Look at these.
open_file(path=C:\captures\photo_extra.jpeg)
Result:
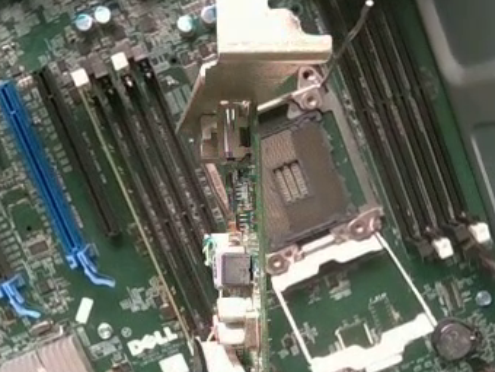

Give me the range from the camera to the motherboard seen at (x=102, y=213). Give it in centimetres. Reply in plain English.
From where the picture was taken, the motherboard seen at (x=102, y=213) is about 28.4 cm away.
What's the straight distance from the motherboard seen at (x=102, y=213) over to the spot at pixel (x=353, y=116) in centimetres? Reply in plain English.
The distance from the motherboard seen at (x=102, y=213) to the spot at pixel (x=353, y=116) is 13.8 cm.
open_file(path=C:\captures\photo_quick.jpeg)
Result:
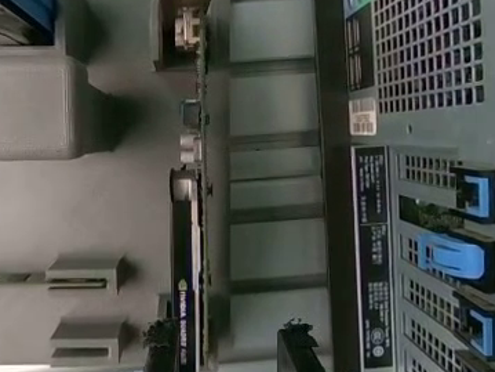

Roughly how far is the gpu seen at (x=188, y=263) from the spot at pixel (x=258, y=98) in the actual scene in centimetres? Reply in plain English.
A string stretched from the gpu seen at (x=188, y=263) to the spot at pixel (x=258, y=98) would measure 11.3 cm.
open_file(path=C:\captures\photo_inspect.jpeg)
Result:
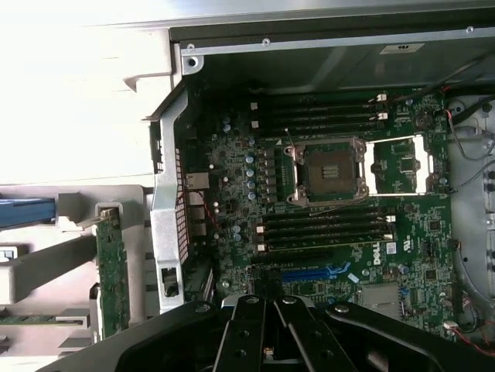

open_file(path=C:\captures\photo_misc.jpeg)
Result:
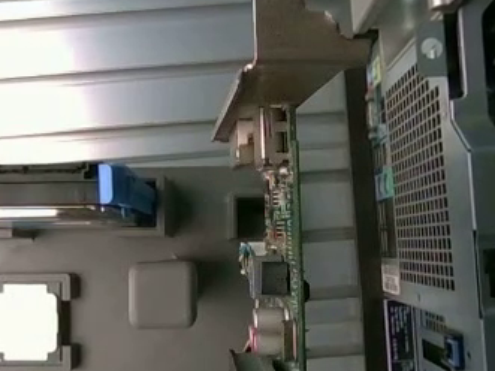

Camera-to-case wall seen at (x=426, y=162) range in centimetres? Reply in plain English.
The case wall seen at (x=426, y=162) appears at a camera distance of 28.8 cm.
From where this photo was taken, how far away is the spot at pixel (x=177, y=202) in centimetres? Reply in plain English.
The depth of the spot at pixel (x=177, y=202) is 39.8 cm.
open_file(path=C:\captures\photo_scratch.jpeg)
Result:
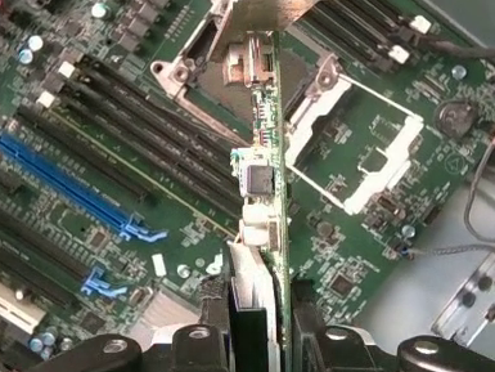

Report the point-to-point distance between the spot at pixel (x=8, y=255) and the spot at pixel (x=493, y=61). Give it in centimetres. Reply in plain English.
Straight-line distance, the spot at pixel (x=8, y=255) to the spot at pixel (x=493, y=61): 31.4 cm.
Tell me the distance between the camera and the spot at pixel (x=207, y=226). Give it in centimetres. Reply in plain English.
The z-distance from the camera to the spot at pixel (x=207, y=226) is 31.2 cm.
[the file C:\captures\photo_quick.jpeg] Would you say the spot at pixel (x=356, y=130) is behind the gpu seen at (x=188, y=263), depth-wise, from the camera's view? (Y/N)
Y
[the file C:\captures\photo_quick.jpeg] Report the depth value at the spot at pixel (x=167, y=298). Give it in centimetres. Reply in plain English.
Looking through the camera, the spot at pixel (x=167, y=298) is about 29.0 cm away.
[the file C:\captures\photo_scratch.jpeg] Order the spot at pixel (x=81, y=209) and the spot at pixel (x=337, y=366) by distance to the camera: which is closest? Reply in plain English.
Of the spot at pixel (x=81, y=209) and the spot at pixel (x=337, y=366), the one in front from the camera's view is the spot at pixel (x=337, y=366).
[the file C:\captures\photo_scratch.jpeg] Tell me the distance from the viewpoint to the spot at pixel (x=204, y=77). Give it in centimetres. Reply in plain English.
The camera sees the spot at pixel (x=204, y=77) at a depth of 29.2 cm.
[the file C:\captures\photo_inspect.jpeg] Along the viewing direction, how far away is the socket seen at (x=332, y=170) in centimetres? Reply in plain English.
The socket seen at (x=332, y=170) has a depth from the camera of 35.0 cm.
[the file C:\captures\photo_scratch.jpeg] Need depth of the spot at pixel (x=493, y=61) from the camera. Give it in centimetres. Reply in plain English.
The distance between the lens and the spot at pixel (x=493, y=61) is 30.1 cm.
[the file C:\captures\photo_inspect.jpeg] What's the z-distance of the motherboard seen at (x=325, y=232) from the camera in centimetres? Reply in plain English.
The motherboard seen at (x=325, y=232) has a depth from the camera of 35.0 cm.
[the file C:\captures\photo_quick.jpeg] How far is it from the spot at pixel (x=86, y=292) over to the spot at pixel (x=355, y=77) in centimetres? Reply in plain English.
The distance separating the spot at pixel (x=86, y=292) and the spot at pixel (x=355, y=77) is roughly 17.1 cm.
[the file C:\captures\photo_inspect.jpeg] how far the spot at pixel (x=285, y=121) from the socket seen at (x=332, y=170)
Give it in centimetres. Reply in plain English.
The distance of the spot at pixel (x=285, y=121) from the socket seen at (x=332, y=170) is about 7.9 cm.
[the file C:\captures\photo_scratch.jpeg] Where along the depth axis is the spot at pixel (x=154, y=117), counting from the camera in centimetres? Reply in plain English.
The camera sees the spot at pixel (x=154, y=117) at a depth of 29.6 cm.
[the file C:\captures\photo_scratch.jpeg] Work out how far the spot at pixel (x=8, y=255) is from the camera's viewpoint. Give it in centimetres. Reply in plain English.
From where the picture was taken, the spot at pixel (x=8, y=255) is about 30.6 cm away.
